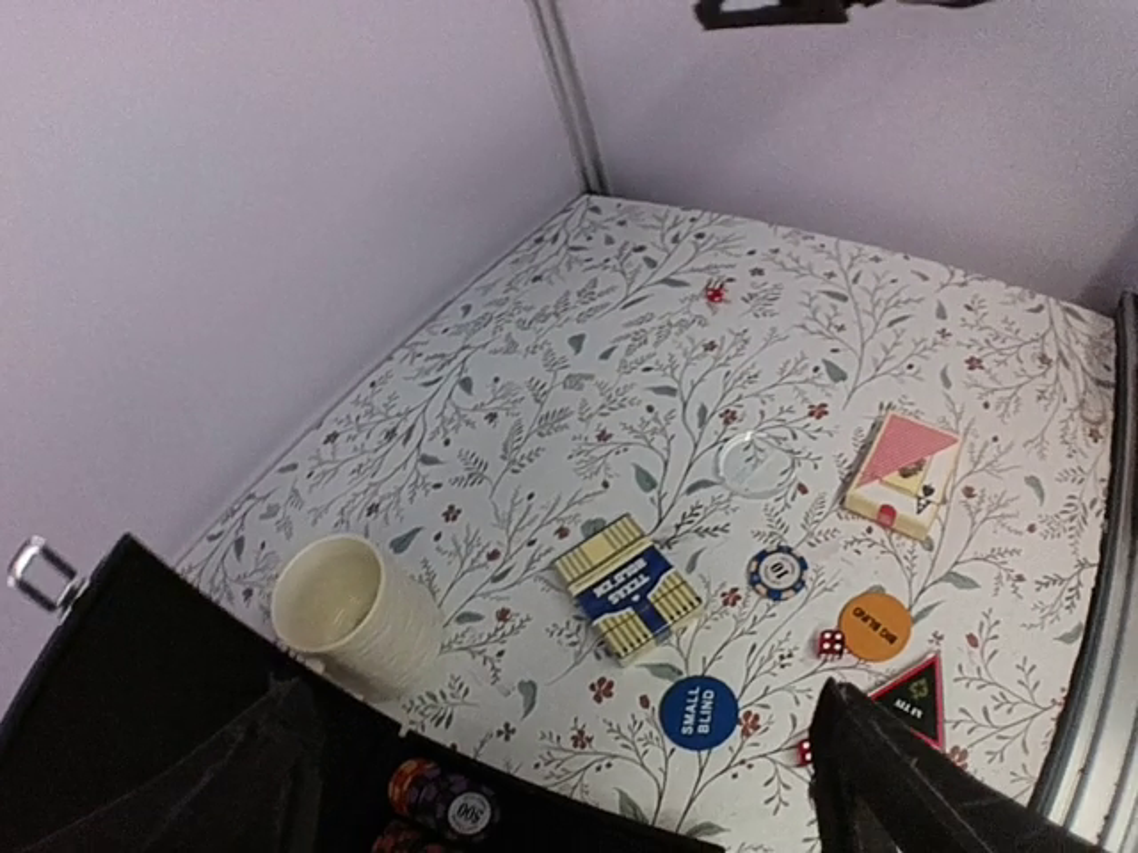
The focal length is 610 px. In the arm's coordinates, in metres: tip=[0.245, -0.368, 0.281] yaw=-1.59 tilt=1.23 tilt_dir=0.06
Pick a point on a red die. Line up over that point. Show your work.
Red die: pixel (831, 640)
Spot straight below the gripper: (673, 834)
Error right in the picture ≈ 0.108 m
Error up in the picture ≈ 0.109 m
Picture right, in the arm's axes = (cos(yaw), sin(yaw)) = (cos(-1.59), sin(-1.59)) = (-0.019, -1.000)
Picture up, in the arm's axes = (-sin(yaw), cos(yaw)) = (1.000, -0.019)
Move = error right × picture right + error up × picture up = 0.108 × (-0.019, -1.000) + 0.109 × (1.000, -0.019) = (0.107, -0.110) m
New position = tip + move = (0.245, -0.368) + (0.107, -0.110) = (0.352, -0.478) m
Length of the move = √(0.107² + (-0.110)²) = 0.153 m
Lined up before moving (within 0.02 m)? 0.153 ≥ 0.02, so no
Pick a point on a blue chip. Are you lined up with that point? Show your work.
Blue chip: pixel (776, 569)
Spot straight below the gripper: (673, 834)
Error right in the picture ≈ 0.082 m
Error up in the picture ≈ 0.167 m
Picture right, in the arm's axes = (cos(yaw), sin(yaw)) = (cos(-1.59), sin(-1.59)) = (-0.019, -1.000)
Picture up, in the arm's axes = (-sin(yaw), cos(yaw)) = (1.000, -0.019)
Move = error right × picture right + error up × picture up = 0.082 × (-0.019, -1.000) + 0.167 × (1.000, -0.019) = (0.165, -0.085) m
New position = tip + move = (0.245, -0.368) + (0.165, -0.085) = (0.410, -0.453) m
Length of the move = √(0.165² + (-0.085)²) = 0.186 m
Lined up (within 0.02 m)? 0.186 ≥ 0.02, so no
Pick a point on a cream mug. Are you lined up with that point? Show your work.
Cream mug: pixel (368, 640)
Spot straight below the gripper: (673, 834)
Error right in the picture ≈ -0.174 m
Error up in the picture ≈ 0.115 m
Picture right, in the arm's axes = (cos(yaw), sin(yaw)) = (cos(-1.59), sin(-1.59)) = (-0.019, -1.000)
Picture up, in the arm's axes = (-sin(yaw), cos(yaw)) = (1.000, -0.019)
Move = error right × picture right + error up × picture up = -0.174 × (-0.019, -1.000) + 0.115 × (1.000, -0.019) = (0.118, 0.172) m
New position = tip + move = (0.245, -0.368) + (0.118, 0.172) = (0.363, -0.196) m
Length of the move = √(0.118² + 0.172²) = 0.209 m
Lined up (within 0.02 m)? 0.209 ≥ 0.02, so no
